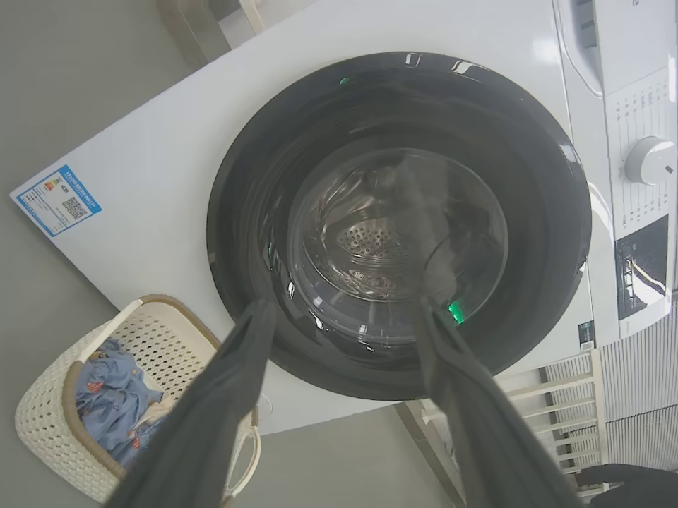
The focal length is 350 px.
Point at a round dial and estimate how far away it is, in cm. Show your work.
Position in the image: (650, 161)
Opposite edges: (646, 184), (654, 136)
Size in the image = sqrt((654 - 646)**2 + (184 - 136)**2) = 49 px
Physical size ~ 5.6 cm
Distance from the camera = focal length * physical size / size in the image = 350 * 5.6 / 49 = 40.0 cm
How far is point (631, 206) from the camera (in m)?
0.444
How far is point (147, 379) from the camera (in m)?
0.551
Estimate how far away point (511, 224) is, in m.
0.441
